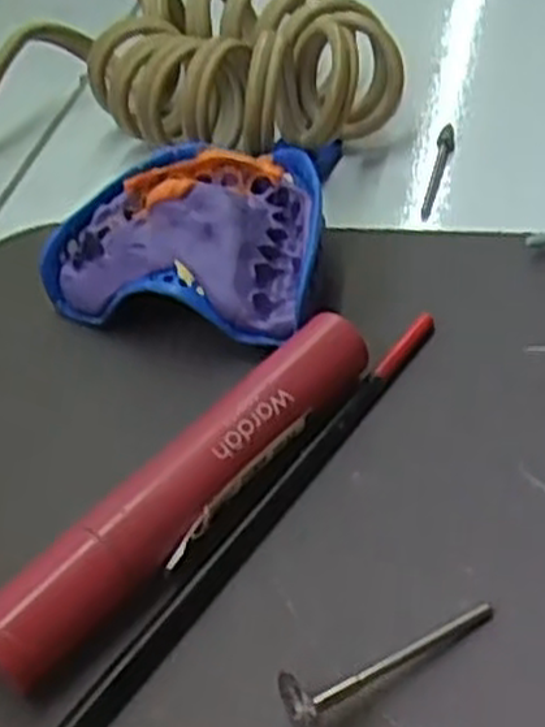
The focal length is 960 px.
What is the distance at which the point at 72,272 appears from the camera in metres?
0.261

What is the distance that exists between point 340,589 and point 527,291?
0.337ft

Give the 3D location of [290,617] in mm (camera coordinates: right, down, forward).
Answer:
(4, 50, 186)

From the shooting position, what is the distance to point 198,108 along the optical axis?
0.288 meters

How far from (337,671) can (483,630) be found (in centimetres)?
2.9

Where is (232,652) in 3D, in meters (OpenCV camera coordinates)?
(-0.008, 0.056, 0.181)

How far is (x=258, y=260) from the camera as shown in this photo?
0.246 meters

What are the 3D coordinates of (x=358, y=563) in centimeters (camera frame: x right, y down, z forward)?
(1.8, 4.1, 19.4)

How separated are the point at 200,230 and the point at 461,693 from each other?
0.429 feet

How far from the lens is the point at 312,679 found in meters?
0.176

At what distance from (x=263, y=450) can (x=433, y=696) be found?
0.064 m

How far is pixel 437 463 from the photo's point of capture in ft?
0.693

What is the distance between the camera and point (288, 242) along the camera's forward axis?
0.258m

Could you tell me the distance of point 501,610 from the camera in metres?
0.180

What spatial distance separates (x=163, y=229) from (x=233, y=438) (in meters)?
0.070

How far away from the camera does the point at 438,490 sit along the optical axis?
0.205 meters

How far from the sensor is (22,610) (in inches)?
6.88
